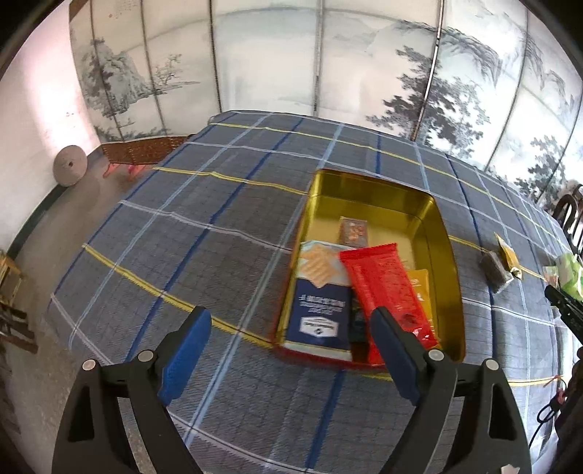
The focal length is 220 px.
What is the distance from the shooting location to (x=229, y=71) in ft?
2.679

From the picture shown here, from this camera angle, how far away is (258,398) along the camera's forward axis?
16.5 centimetres

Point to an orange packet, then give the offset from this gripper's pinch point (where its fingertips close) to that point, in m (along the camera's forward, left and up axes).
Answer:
(418, 280), offset (0.062, -0.125, 0.002)

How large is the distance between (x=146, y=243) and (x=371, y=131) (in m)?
0.574

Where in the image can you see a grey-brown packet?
(495, 269)

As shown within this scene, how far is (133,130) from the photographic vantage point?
3.905 feet

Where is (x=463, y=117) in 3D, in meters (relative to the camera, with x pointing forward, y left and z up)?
(0.667, -0.793, 0.600)

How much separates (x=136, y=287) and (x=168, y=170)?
0.263 m

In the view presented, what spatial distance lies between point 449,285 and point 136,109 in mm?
1784

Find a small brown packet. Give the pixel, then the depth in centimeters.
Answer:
[352, 230], 25.5 centimeters

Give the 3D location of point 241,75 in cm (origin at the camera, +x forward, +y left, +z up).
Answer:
(83.2, 24.0, 83.4)

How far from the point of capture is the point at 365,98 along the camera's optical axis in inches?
31.77

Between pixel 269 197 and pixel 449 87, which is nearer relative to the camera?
pixel 269 197

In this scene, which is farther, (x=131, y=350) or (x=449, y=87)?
(x=449, y=87)

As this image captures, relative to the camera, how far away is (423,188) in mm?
361

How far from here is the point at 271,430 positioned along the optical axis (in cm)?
14.4

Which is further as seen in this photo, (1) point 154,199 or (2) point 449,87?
(2) point 449,87

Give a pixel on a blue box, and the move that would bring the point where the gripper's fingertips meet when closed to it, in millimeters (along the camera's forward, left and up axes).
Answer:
[321, 310], offset (50, -26, -17)

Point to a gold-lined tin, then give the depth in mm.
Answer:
(371, 190), 297 mm

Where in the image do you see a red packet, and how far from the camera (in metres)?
[386, 280], 0.181 metres

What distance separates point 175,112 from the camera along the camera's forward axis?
3.470 feet

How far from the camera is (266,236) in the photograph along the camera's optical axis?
0.278 m

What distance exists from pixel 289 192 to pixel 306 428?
304 mm
